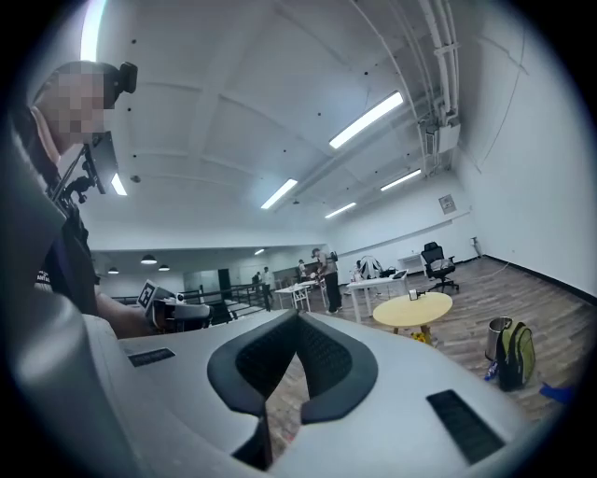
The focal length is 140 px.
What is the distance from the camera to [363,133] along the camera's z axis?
2.415 m

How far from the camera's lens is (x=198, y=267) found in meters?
6.806

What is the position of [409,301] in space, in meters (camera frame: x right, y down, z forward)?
(0.984, 0.541, 0.939)

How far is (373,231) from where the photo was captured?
5.360 metres

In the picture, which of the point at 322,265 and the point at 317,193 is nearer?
the point at 322,265

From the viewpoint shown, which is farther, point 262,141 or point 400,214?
point 400,214

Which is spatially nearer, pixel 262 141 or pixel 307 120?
pixel 307 120

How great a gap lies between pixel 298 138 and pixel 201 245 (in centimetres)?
373.6

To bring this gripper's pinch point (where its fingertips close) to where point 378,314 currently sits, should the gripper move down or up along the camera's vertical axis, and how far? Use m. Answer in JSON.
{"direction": "down", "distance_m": 0.551}

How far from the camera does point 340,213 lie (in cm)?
637.3

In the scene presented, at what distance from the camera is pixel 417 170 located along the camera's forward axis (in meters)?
2.847

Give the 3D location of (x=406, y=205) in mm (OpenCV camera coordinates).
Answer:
(4155, -1189, 4355)

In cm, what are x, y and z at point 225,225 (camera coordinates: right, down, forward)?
(-217.9, -38.6, 413.0)

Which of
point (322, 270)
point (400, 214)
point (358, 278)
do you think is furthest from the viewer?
point (400, 214)

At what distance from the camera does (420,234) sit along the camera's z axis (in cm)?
406.0

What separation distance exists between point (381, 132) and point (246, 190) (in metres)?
3.900

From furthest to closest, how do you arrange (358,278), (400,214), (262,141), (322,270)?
(400,214)
(322,270)
(262,141)
(358,278)

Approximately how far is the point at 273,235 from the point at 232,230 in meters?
1.505

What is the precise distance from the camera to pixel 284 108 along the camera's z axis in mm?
1967

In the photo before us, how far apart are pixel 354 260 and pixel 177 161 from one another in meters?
7.059

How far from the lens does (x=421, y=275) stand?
3736 millimetres

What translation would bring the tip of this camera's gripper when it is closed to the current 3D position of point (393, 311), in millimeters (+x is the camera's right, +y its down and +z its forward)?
(775, 521, 782)

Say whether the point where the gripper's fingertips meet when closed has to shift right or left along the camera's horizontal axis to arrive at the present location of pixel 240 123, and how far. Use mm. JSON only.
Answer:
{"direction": "left", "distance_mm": 1025}

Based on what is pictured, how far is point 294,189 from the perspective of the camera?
4.215m

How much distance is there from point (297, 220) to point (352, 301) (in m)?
3.758

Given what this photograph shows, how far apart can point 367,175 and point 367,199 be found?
1397 mm

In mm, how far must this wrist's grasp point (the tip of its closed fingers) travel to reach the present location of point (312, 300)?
5381
